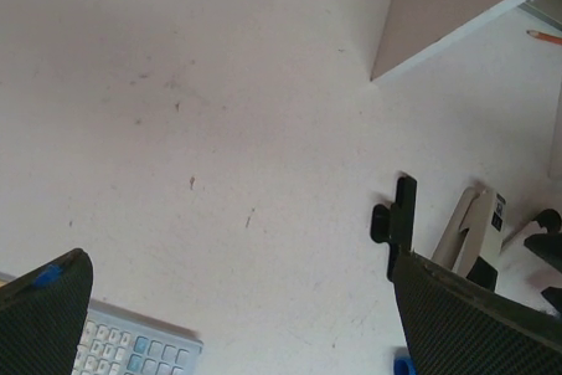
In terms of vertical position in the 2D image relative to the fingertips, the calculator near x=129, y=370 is further down.
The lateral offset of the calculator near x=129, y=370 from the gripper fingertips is 3.2 inches left.
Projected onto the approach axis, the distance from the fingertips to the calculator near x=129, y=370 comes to 1.8 inches.
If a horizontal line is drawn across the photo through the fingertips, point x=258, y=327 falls below it.
